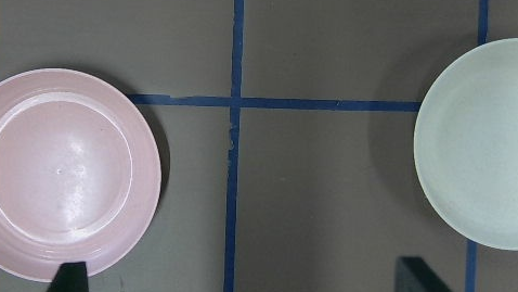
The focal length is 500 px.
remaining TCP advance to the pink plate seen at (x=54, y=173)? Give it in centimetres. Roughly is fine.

33 centimetres.

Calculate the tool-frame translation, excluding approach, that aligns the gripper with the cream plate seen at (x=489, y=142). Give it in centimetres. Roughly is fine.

27 centimetres right, 3 centimetres down.

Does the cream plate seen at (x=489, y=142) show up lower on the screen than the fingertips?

No.

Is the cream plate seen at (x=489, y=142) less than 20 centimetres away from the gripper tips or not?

No.

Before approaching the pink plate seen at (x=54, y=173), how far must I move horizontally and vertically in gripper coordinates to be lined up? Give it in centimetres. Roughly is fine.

15 centimetres left, 6 centimetres down.

